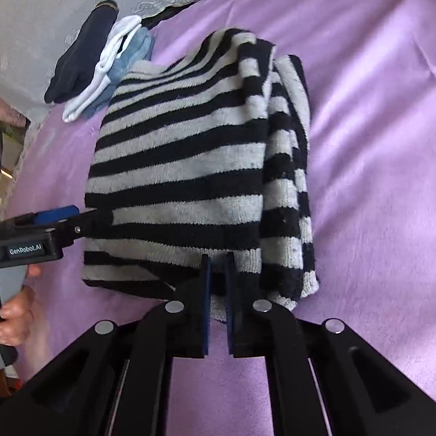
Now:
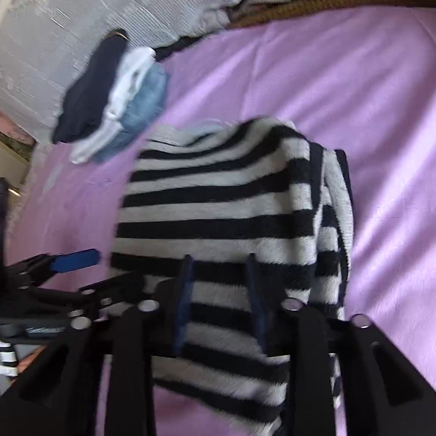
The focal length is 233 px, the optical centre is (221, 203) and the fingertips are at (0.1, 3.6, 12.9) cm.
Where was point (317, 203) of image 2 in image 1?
[265, 74]
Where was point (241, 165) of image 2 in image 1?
[204, 71]
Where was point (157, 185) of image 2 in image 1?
[133, 101]
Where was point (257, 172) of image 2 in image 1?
[215, 69]
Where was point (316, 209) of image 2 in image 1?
[264, 77]
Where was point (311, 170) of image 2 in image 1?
[257, 52]
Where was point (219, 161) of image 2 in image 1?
[187, 73]
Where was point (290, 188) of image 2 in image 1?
[239, 65]
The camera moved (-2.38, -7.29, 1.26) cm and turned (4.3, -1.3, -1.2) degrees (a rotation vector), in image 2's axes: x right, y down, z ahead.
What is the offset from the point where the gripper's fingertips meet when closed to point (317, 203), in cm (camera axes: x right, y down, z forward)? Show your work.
Same point in image 1: (265, 74)
Lens distortion: too large to triangulate
Depth ≈ 12.3 cm
Right of the camera ≈ 5.4 cm
Down from the camera ≈ 0.0 cm
Offset = (right, down, depth) - fingertips = (5.4, 0.0, 12.3) - (0.1, 3.6, 12.9) = (5.3, -3.6, -0.6) cm
Is that point where the fingertips would close? no
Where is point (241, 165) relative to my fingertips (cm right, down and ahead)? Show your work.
Same point in image 1: (204, 71)
Lens distortion: too large to triangulate
Depth ≈ 16.9 cm
Right of the camera = (x - centre x) * depth / focal length = (241 - 221) * 16.9 / 233 = 1.5 cm
Down from the camera = (y - centre y) * depth / focal length = (165 - 203) * 16.9 / 233 = -2.8 cm
Offset = (right, down, depth) - fingertips = (1.5, -2.8, 16.9) - (0.1, 3.6, 12.9) = (1.4, -6.4, 4.0) cm
Is that point where the fingertips would close? no
